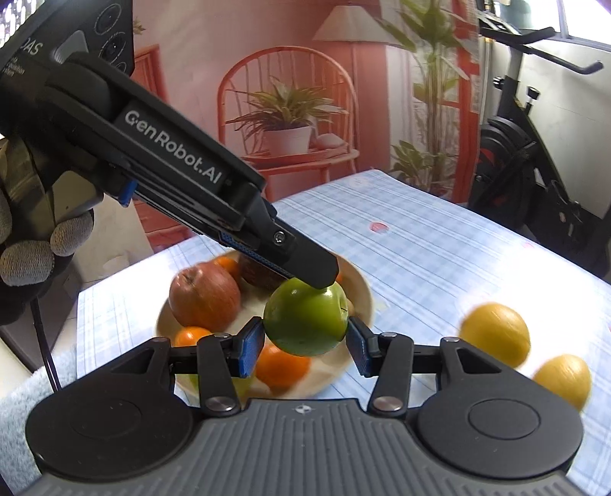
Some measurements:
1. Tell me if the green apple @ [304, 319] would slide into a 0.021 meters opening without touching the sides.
No.
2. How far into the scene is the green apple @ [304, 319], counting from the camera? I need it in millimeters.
117 millimeters.
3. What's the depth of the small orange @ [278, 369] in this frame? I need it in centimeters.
19.0 centimeters.
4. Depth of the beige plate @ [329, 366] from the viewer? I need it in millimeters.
207 millimeters.
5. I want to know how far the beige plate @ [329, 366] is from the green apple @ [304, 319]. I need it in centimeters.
11.0 centimeters.
